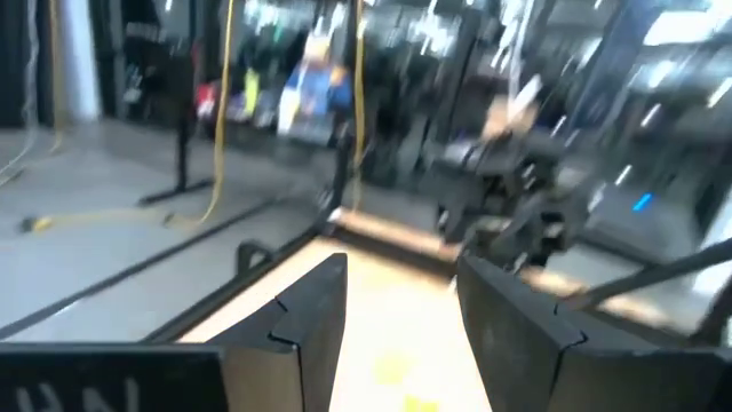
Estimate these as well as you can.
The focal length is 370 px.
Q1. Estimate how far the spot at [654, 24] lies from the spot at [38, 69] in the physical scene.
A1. Estimated: 4.84 m.

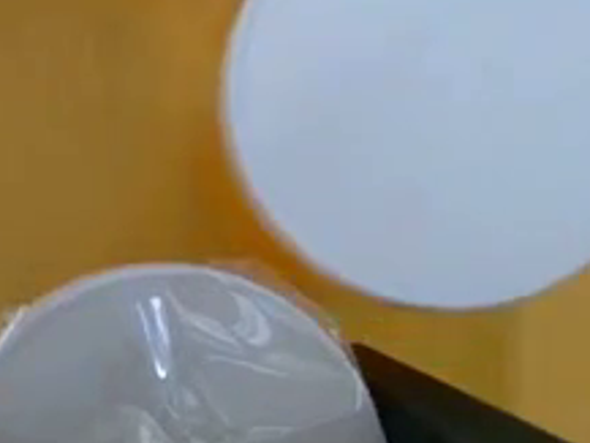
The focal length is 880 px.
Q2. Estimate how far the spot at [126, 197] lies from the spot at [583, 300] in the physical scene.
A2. Estimated: 0.08 m.

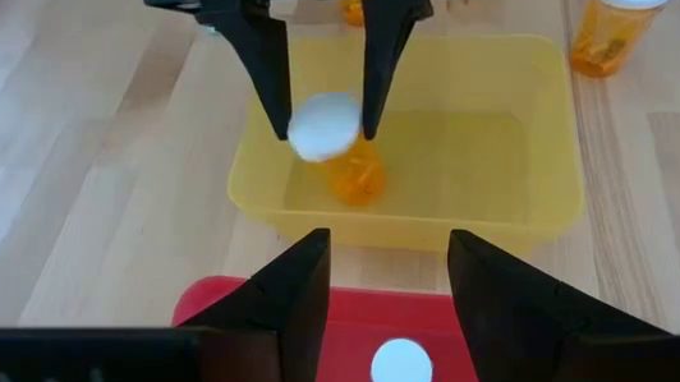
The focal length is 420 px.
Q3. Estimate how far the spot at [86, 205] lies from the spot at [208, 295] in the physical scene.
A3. Estimated: 0.18 m.

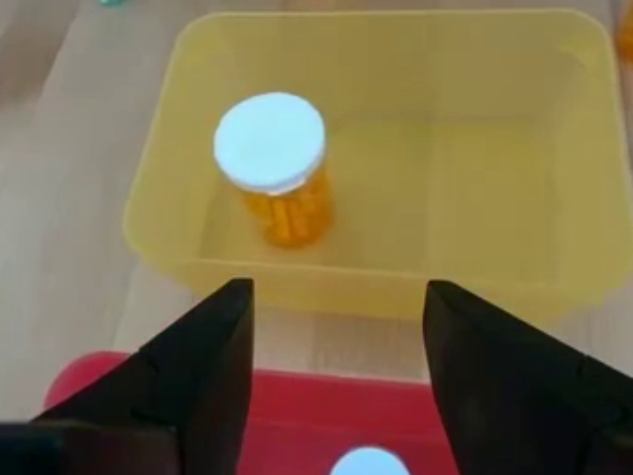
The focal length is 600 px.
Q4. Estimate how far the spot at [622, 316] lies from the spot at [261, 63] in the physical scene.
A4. Estimated: 0.20 m.

